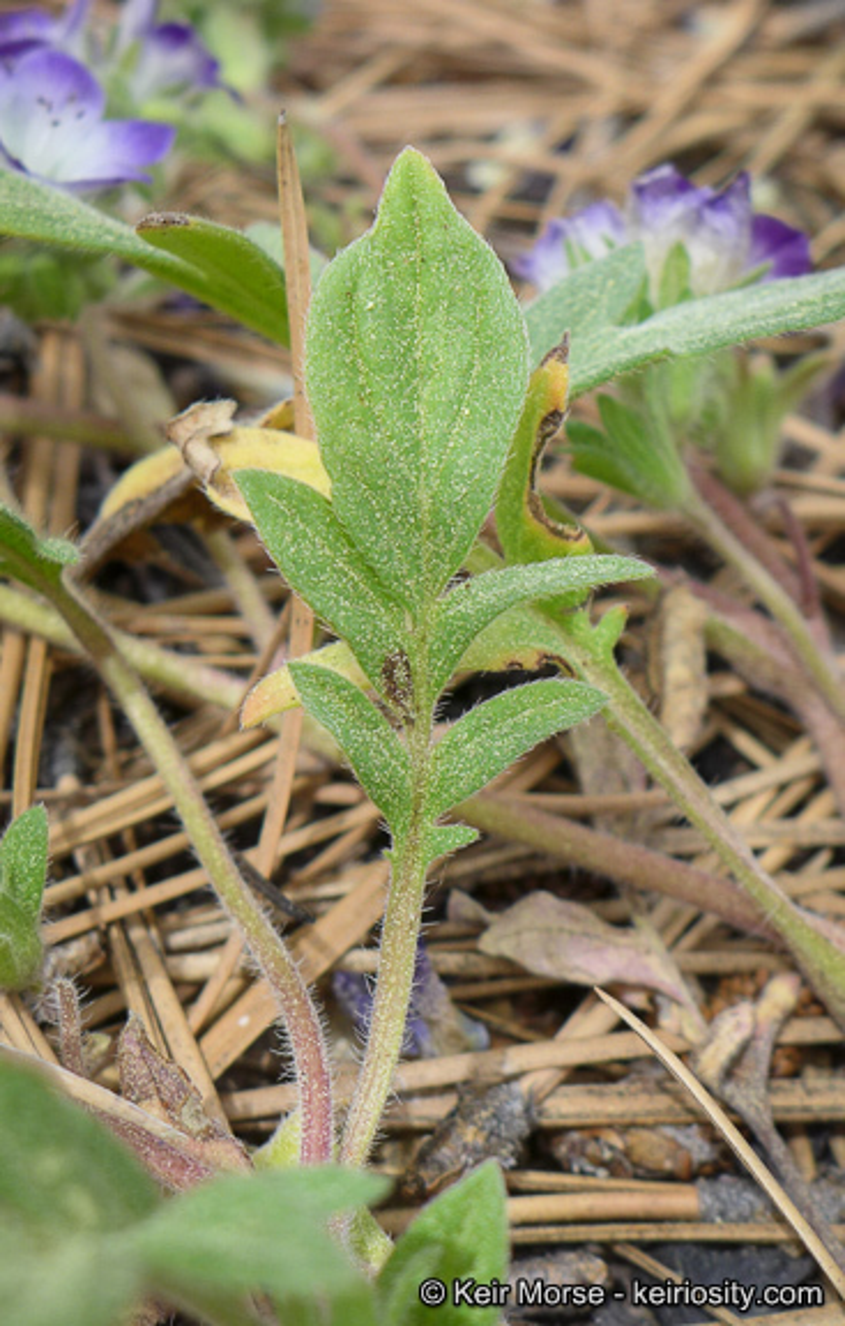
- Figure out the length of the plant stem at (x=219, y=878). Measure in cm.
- around 3.5 cm
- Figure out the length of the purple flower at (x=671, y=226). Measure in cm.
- around 1.8 cm
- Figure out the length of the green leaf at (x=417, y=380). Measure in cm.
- around 2.3 cm
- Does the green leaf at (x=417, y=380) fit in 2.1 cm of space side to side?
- yes
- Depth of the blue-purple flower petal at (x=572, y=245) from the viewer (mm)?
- Somewhere near 128 mm.
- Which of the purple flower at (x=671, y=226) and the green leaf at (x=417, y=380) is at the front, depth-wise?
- That would be the green leaf.
